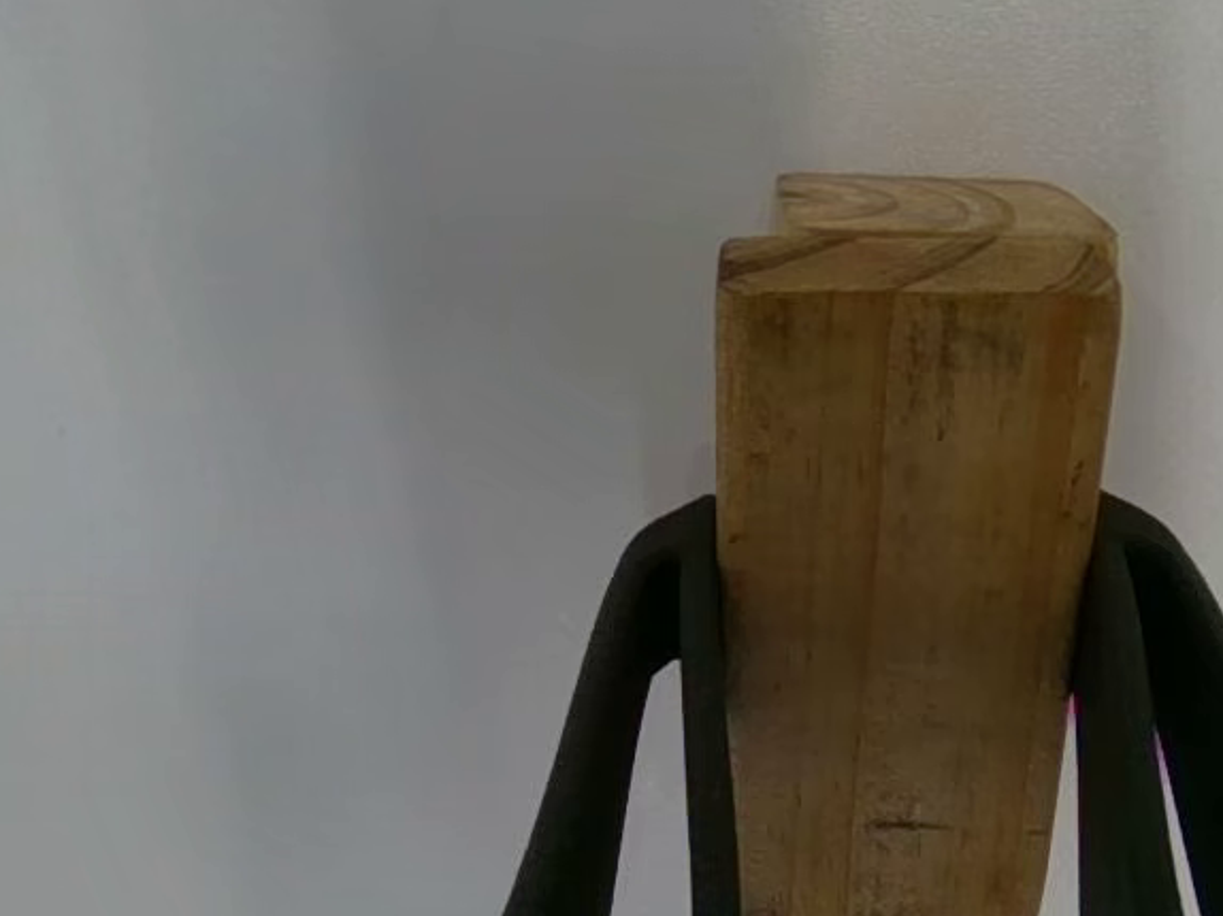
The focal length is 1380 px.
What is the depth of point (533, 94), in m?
0.163
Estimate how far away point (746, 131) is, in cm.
16.6
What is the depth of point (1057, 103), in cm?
16.7
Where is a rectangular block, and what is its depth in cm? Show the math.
Location: (915, 341)
Edges: (720, 549), (1084, 554)
Apparent size = sqrt((1084 - 720)^2 + (554 - 549)^2) = 364 px
Physical size ≈ 3.6 cm
Depth = focal length * physical size / apparent size = 1380 * 3.6 / 364 = 13.6 cm
